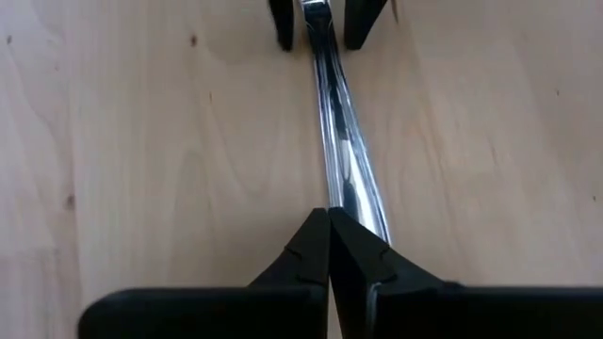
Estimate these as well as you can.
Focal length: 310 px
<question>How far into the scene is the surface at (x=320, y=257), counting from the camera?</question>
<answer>Around 6.6 centimetres.</answer>
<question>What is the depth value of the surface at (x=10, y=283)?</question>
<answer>Around 9.5 centimetres.</answer>
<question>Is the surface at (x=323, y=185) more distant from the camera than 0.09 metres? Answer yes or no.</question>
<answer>Yes.</answer>
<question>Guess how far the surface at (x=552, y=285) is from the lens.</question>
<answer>Around 10.7 centimetres.</answer>
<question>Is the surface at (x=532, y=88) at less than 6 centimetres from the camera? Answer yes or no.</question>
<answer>No.</answer>
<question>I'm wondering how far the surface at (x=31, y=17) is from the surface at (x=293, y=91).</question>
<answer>Around 9.9 centimetres.</answer>
